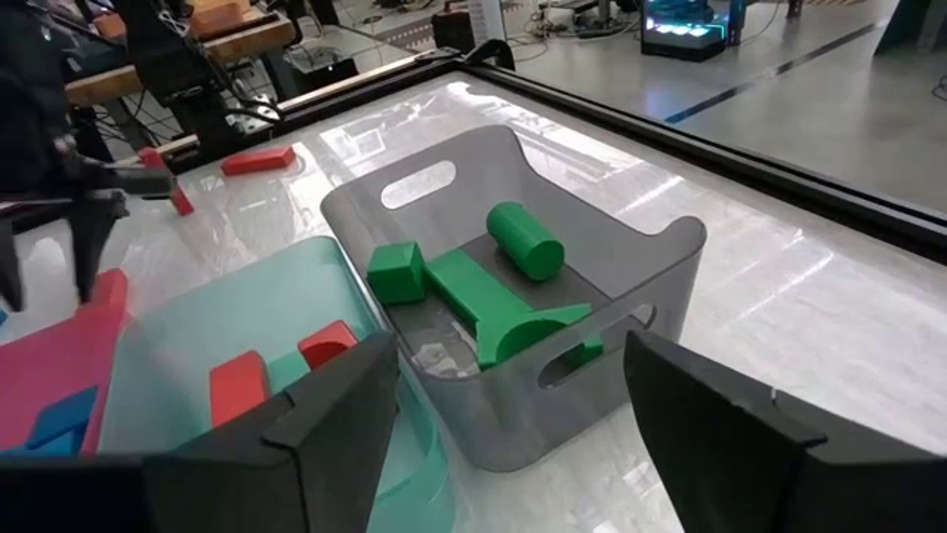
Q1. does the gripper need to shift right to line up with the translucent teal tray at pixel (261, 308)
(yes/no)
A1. no

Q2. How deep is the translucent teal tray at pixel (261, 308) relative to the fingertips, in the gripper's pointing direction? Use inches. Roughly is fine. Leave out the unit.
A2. 7

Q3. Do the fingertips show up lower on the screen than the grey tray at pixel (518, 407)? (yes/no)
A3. no

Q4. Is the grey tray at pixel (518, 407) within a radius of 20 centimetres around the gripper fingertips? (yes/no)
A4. yes

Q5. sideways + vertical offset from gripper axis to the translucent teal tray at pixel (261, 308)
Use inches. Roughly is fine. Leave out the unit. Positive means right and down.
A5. [-6, 3]

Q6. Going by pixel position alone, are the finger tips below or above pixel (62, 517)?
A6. above

